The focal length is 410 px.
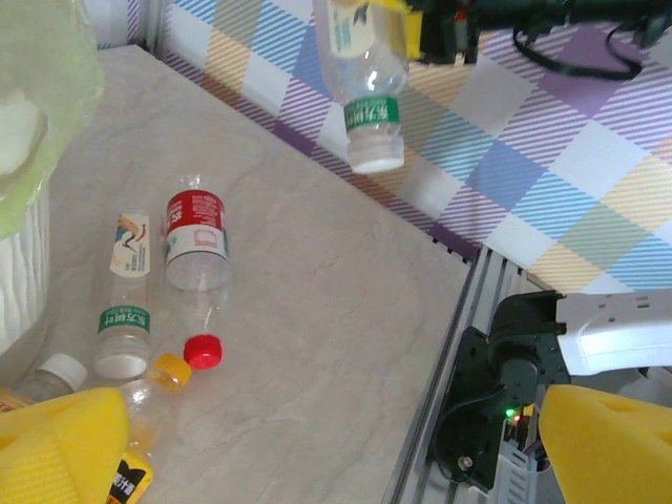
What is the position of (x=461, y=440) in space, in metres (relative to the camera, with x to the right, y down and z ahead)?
(0.135, 0.192, 0.421)

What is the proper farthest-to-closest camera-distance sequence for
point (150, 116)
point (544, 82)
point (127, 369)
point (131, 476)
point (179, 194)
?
point (150, 116) → point (544, 82) → point (179, 194) → point (127, 369) → point (131, 476)

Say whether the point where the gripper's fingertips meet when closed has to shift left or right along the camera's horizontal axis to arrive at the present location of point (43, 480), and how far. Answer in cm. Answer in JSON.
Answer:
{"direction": "left", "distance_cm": 4.8}

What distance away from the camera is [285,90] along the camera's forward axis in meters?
0.738

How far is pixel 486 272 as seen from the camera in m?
0.667

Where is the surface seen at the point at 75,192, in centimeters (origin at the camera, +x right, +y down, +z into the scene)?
(-28.9, -6.9, 46.3)

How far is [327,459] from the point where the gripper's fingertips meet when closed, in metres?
0.314

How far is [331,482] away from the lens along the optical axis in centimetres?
35.6

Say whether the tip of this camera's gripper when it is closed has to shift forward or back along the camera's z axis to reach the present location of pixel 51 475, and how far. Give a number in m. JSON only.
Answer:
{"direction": "back", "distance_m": 0.023}

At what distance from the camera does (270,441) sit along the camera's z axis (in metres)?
0.360

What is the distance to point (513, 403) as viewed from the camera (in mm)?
417

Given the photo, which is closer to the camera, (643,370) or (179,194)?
(179,194)

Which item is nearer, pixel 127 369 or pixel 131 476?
pixel 131 476

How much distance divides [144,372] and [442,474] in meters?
0.298

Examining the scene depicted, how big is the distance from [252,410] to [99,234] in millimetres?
248

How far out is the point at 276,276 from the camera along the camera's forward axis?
49.2cm

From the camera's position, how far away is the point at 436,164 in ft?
2.248

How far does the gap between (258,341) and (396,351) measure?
164 mm

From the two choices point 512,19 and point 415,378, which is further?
point 415,378

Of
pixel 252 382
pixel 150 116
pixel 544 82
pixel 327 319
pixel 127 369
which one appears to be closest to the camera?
pixel 127 369

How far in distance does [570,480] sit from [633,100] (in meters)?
0.616

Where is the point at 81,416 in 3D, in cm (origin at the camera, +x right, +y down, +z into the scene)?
(-4.7, 3.1, 7.7)

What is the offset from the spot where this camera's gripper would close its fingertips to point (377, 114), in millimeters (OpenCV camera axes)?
(32, -132, 195)

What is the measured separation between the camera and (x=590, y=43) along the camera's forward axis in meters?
0.519

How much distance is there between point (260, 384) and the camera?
39.3cm

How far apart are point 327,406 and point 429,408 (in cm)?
12.1

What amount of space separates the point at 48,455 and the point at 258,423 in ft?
1.054
